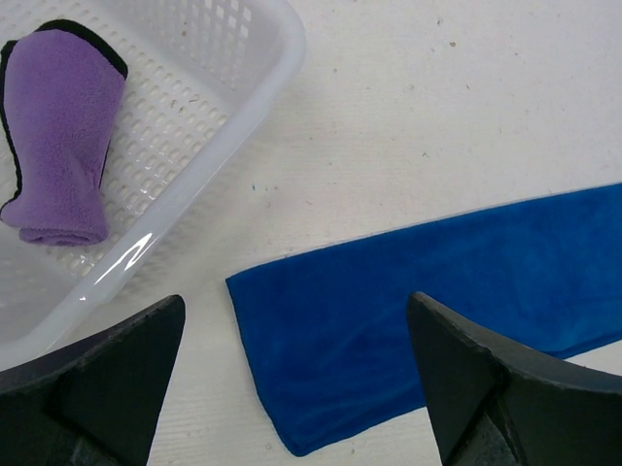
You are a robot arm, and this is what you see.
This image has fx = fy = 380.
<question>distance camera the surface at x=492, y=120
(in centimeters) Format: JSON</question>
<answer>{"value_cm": 36.7}</answer>
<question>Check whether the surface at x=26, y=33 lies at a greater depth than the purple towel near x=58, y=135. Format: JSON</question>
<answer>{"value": true}</answer>
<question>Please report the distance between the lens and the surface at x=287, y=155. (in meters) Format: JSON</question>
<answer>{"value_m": 0.324}</answer>
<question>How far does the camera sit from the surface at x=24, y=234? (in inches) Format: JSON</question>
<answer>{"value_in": 9.2}</answer>
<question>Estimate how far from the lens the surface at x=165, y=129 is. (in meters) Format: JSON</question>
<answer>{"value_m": 0.304}</answer>
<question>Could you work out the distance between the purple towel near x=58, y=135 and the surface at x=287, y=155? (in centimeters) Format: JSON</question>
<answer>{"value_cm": 16.3}</answer>
